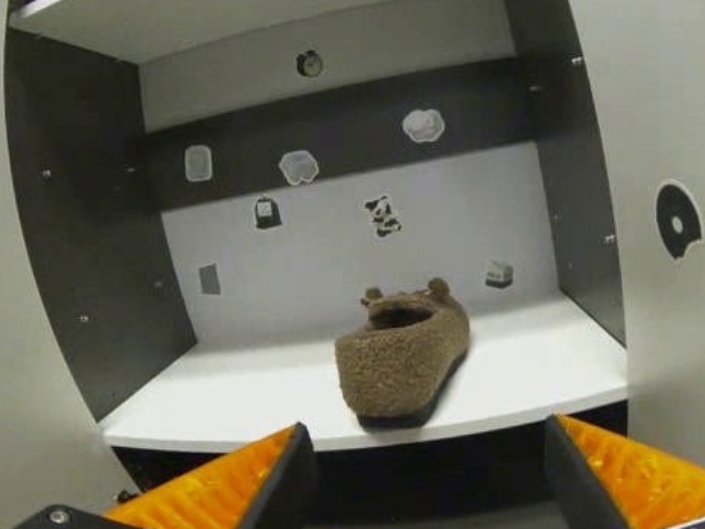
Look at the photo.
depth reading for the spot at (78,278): 480 mm.
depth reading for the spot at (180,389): 550 mm.
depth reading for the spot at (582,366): 410 mm.
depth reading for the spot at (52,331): 418 mm.
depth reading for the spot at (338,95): 623 mm.
